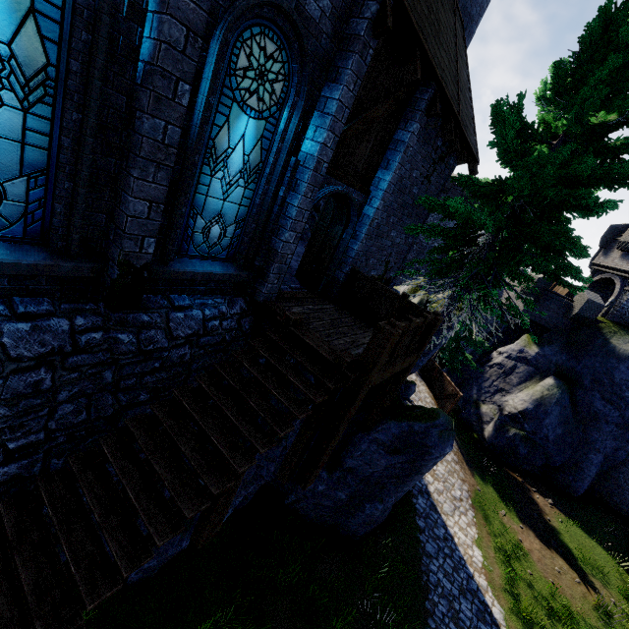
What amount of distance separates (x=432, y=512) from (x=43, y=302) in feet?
54.3

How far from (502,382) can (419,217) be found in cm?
1739

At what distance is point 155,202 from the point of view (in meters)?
4.18

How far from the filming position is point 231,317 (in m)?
6.55

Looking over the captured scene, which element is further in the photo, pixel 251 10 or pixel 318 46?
pixel 318 46

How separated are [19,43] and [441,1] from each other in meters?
9.19

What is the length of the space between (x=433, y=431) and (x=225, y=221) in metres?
8.06

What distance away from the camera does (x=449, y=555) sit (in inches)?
505

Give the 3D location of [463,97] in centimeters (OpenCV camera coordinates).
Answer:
(473, -689, 999)

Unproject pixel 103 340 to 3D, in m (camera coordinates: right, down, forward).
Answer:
(-3.10, 0.38, 4.62)

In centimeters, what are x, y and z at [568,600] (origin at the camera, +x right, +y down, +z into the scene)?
(1072, 1205, 1327)

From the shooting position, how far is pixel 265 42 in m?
4.62

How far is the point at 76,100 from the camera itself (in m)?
3.42

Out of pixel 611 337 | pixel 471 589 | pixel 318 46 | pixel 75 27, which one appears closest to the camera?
pixel 75 27

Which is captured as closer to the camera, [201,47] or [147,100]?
[147,100]

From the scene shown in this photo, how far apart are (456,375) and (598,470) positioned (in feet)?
33.9

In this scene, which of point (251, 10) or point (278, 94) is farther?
point (278, 94)

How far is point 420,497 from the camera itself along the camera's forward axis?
49.0ft

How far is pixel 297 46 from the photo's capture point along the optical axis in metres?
4.91

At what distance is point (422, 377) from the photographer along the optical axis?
76.3 feet

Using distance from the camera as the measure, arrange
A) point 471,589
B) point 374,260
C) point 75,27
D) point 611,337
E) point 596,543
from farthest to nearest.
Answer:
point 611,337 → point 596,543 → point 471,589 → point 374,260 → point 75,27

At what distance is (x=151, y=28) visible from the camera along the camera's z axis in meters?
3.45

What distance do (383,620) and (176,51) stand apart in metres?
14.4
